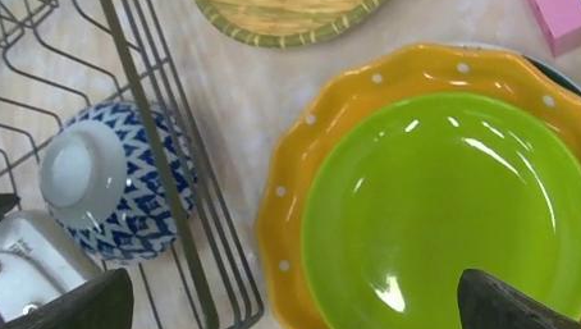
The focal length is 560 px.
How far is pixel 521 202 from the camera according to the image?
27.2 centimetres

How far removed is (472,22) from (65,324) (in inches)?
11.69

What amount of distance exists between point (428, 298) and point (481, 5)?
6.95 inches

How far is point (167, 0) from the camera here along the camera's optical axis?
43.7cm

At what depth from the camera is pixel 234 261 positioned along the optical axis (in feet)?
1.16

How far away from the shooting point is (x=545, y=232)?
0.26m

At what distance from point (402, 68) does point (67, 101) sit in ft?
0.96

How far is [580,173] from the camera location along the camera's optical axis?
0.840ft

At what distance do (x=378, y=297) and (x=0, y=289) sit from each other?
18.1 cm

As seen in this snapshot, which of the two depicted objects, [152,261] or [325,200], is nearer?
[325,200]

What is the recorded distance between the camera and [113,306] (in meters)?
0.13

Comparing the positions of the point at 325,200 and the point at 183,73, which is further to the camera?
the point at 183,73

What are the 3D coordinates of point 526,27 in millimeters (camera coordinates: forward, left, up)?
(319, -136, 79)

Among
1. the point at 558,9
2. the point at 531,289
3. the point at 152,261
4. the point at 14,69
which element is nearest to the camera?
the point at 531,289

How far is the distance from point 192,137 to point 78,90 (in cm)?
12.4

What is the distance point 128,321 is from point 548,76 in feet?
0.79

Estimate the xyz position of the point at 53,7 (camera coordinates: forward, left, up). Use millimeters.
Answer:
(485, 201, 133)

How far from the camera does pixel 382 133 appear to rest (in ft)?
0.99

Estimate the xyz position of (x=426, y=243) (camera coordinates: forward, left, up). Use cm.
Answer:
(29.2, -7.3, -4.3)

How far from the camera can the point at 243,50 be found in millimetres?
400

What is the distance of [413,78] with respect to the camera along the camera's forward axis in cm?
31.3

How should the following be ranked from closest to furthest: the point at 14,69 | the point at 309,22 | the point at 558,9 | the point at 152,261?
1. the point at 558,9
2. the point at 309,22
3. the point at 152,261
4. the point at 14,69

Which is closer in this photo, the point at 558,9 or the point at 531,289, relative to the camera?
the point at 531,289
